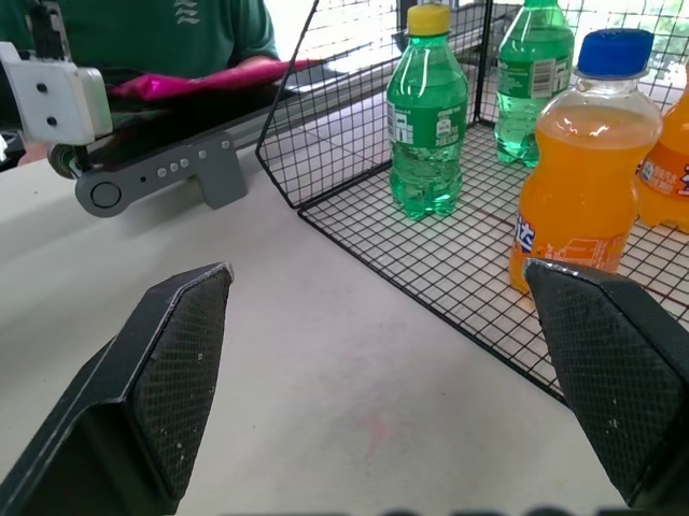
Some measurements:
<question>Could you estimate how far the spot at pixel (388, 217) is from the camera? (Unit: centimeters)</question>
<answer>Approximately 38.1 cm.</answer>
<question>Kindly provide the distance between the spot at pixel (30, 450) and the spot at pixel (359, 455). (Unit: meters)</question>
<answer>Approximately 0.190 m.</answer>
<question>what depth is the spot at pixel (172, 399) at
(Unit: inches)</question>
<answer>Approximately 2.7 in.</answer>
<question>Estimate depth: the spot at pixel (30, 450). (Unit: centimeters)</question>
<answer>Approximately 5.2 cm.</answer>
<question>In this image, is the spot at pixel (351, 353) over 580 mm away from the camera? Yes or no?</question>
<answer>No.</answer>
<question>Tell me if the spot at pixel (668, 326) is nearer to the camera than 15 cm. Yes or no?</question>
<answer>Yes.</answer>
